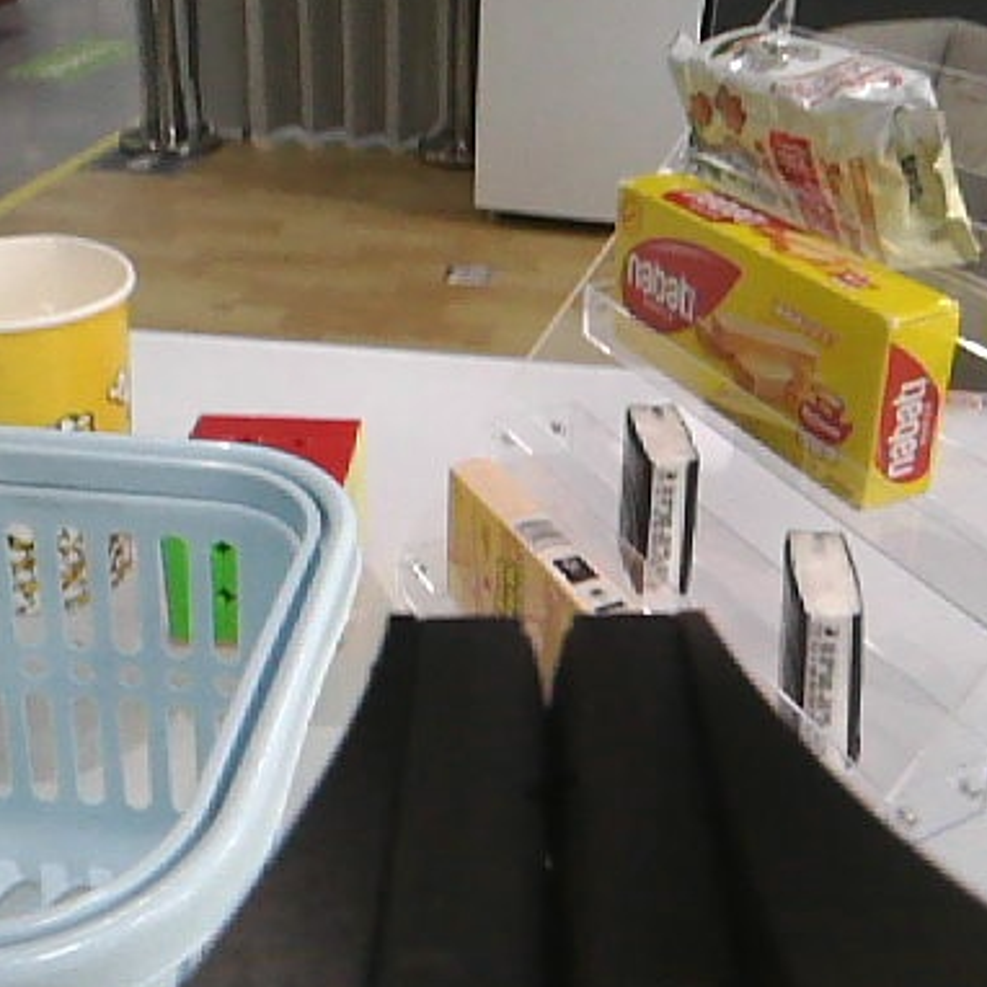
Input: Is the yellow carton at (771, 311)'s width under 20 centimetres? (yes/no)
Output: Yes
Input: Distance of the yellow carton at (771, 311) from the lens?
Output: 54.4 centimetres
